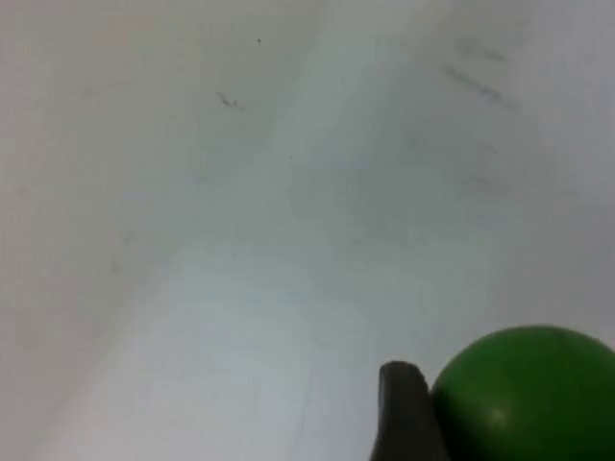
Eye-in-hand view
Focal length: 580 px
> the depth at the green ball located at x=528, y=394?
Maybe 3.8 inches.
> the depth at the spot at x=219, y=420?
Maybe 8.7 inches.
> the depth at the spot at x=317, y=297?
Maybe 8.6 inches.
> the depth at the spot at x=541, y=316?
Maybe 8.7 inches.
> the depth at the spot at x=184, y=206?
Maybe 8.4 inches.
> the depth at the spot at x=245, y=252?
Maybe 8.5 inches.
